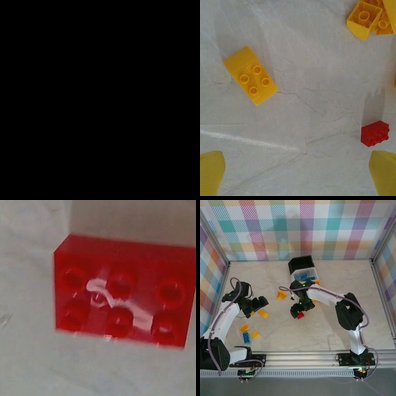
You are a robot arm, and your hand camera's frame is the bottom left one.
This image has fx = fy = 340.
- Which is closest to the camera between the surface at column 130, row 367 and the red lego at column 125, row 289?
- the red lego at column 125, row 289
- Is the surface at column 104, row 270 at a shallower depth than the surface at column 182, row 363? Reply YES or NO.
- YES
- If I drew a straight line from the surface at column 157, row 206 to the red lego at column 125, row 289, how long would it be?
- 0.032 m
